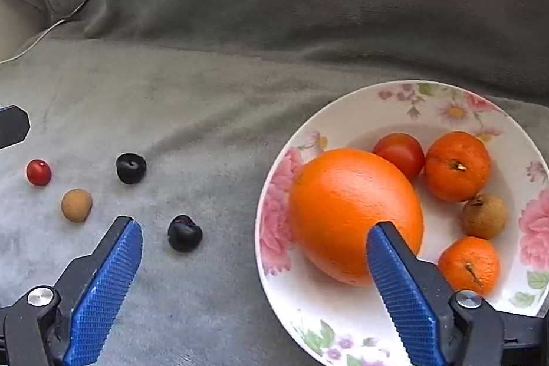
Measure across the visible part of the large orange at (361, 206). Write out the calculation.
True span: about 6.3 cm
Edge pixels: (299, 247), (407, 178)
Span in pixels = sqrt((407 - 299)^2 + (247 - 178)^2) = 128 px
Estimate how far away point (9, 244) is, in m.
0.280
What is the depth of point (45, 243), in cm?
27.1
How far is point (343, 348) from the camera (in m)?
0.160
